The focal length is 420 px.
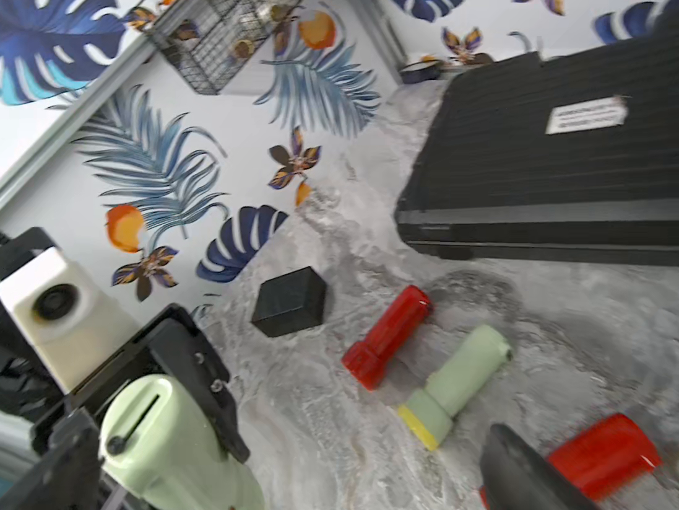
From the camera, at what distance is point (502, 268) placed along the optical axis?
19.63 inches

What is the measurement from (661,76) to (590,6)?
22.8cm

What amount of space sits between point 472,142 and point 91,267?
2.168 ft

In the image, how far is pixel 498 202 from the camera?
45.5 cm

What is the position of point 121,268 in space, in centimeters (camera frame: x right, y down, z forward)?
(-41.2, 2.2, 74.5)

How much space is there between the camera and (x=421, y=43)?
86.7cm

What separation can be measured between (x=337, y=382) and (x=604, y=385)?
0.897ft

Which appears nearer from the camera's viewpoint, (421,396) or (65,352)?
(65,352)

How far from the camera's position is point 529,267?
1.582 feet

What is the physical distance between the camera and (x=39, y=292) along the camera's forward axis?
0.592 feet

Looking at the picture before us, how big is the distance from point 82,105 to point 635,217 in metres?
0.72

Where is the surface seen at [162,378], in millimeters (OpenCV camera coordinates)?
(-70, 45, 160)

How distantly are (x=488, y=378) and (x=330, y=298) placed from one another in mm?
262

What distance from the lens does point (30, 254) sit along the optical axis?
0.623 feet

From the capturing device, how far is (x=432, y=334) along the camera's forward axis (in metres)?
0.50

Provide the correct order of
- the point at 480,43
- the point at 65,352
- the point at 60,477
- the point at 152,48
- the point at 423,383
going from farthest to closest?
the point at 480,43
the point at 152,48
the point at 423,383
the point at 65,352
the point at 60,477

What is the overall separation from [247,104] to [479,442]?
2.126 feet

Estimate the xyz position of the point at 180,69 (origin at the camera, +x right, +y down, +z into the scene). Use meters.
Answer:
(-0.275, -0.298, 0.664)

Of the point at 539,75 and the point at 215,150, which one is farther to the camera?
the point at 215,150

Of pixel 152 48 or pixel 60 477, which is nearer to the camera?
pixel 60 477

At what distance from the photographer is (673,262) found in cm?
39.7

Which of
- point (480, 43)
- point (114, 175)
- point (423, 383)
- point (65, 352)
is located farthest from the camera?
point (480, 43)

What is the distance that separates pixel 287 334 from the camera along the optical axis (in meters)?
0.64
